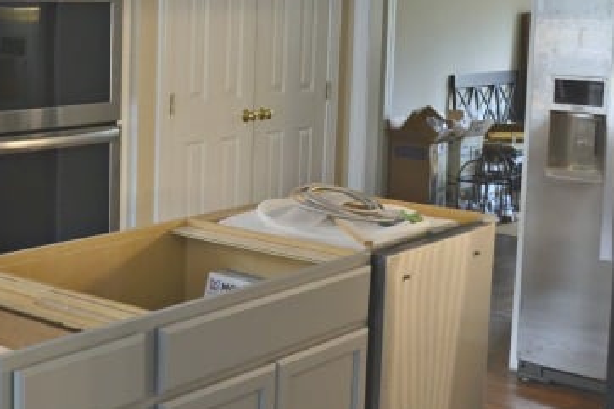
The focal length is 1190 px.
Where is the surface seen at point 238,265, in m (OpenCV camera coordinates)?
(-0.19, 0.16, 3.24)

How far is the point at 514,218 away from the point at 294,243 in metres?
5.21

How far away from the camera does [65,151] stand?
453cm

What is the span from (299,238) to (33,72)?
1.63 m

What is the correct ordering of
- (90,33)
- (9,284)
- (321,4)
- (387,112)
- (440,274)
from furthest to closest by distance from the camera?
(387,112), (321,4), (90,33), (440,274), (9,284)

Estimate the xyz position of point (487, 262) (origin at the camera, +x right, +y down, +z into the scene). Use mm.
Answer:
(526, 167, 3610)

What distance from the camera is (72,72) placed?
448 centimetres

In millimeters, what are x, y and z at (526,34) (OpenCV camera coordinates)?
(1752, -1367, 9754)

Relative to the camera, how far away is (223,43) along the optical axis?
17.0 feet

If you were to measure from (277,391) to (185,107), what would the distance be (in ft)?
7.90

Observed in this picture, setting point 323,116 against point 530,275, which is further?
point 323,116

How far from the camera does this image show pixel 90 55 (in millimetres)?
4549

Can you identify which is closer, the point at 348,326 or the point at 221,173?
the point at 348,326

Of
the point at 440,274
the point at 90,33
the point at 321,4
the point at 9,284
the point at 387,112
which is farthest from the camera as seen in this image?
the point at 387,112

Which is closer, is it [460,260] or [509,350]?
[460,260]

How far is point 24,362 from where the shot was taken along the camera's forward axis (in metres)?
2.14

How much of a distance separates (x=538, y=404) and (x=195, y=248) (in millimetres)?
1862

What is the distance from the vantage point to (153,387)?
248cm

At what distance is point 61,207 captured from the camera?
4.57 metres

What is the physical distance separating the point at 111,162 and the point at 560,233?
1.76 meters

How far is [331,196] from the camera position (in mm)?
3453

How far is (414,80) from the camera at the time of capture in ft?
27.1

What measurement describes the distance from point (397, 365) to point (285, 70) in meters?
2.58
